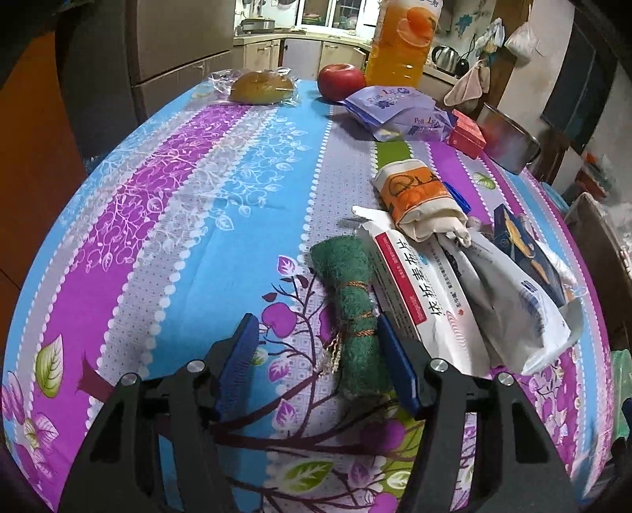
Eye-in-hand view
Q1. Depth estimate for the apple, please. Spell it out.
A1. twenty-nine centimetres

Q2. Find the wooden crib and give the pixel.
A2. not in frame

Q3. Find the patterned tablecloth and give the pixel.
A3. (190, 221)

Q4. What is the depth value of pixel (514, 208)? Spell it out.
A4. twenty-five centimetres

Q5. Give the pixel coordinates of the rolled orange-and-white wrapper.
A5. (419, 197)

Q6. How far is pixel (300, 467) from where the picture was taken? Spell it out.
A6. nine centimetres

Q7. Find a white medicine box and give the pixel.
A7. (411, 284)

